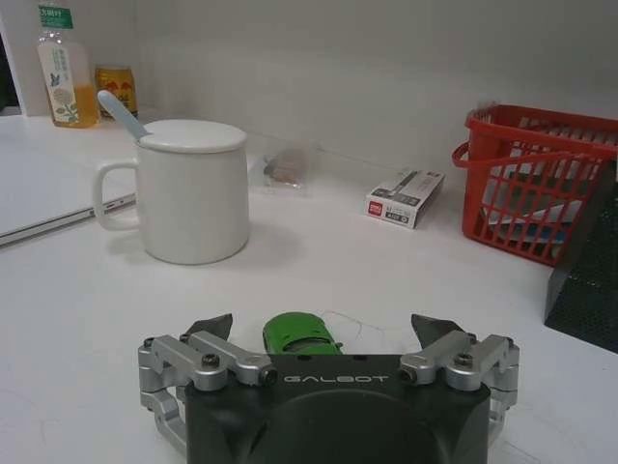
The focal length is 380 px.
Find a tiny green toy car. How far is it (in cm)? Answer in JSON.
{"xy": [300, 333], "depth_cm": 21.4}
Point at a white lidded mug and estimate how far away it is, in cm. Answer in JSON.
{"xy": [192, 188], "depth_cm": 27.2}
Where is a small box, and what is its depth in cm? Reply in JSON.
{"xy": [405, 197], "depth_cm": 41.1}
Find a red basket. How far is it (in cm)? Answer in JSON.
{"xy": [541, 185], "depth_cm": 31.5}
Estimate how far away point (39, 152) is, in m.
0.49
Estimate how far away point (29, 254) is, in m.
0.29
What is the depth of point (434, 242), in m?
0.37
